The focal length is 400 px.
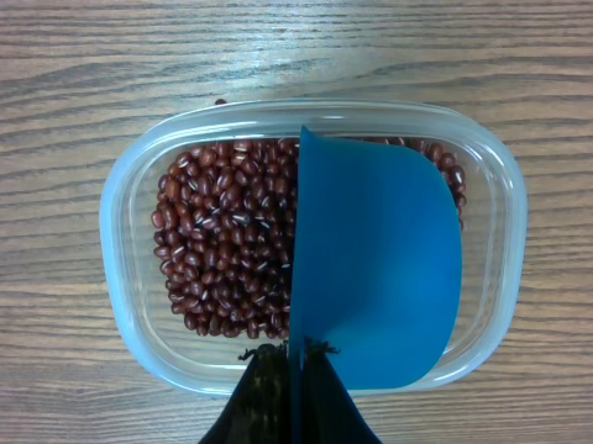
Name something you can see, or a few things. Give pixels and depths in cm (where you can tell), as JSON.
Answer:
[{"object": "tub", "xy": [120, 234], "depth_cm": 15.0}, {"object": "scoop", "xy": [378, 258]}, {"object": "beans", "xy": [222, 234], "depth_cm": 17.0}]

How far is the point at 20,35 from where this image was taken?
7.67 inches

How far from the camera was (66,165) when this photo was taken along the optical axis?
0.213 m

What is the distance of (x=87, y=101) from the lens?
0.204 m

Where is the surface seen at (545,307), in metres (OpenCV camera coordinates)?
(0.152, 0.052, 0.241)

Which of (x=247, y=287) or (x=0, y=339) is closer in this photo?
(x=247, y=287)

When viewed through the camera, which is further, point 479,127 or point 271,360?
point 479,127

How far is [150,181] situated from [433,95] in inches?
5.72

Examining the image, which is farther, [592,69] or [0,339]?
[0,339]

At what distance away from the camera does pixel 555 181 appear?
21.9 centimetres

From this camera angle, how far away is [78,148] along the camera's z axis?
21.0cm

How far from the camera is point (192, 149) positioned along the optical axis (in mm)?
168

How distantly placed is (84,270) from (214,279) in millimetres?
103

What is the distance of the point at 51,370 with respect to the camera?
0.815ft

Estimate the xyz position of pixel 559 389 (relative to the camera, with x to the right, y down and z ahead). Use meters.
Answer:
(0.172, 0.109, 0.258)

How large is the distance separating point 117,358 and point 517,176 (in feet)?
0.780

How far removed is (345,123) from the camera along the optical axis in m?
0.145
